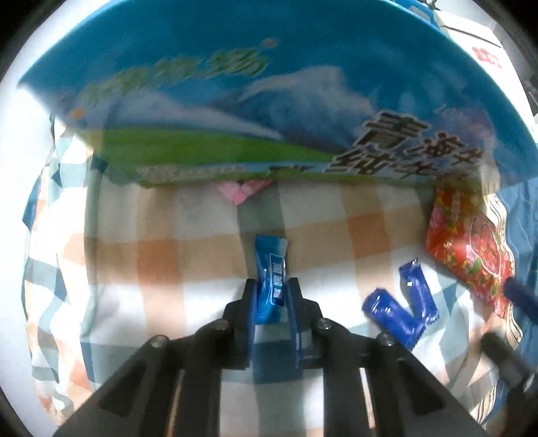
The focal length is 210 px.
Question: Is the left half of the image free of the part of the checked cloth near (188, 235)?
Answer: no

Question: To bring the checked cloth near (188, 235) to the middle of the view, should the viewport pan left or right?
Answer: left

